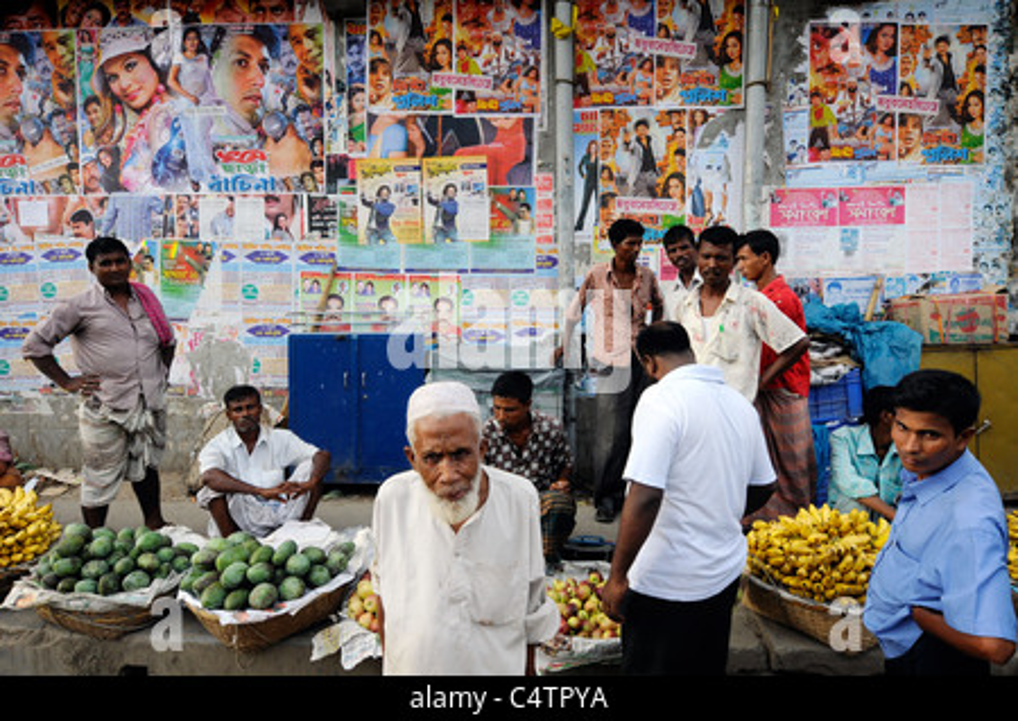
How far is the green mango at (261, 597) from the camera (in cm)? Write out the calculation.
Opposite edges: (248, 596), (278, 596)
Real span ≈ 12.6 cm
Span in the image = 278 − 248 = 30 px
Focal length ≈ 680 px
Distance from the camera = focal length × real span / span in the image = 680 × 12.6 / 30 = 285.6 cm
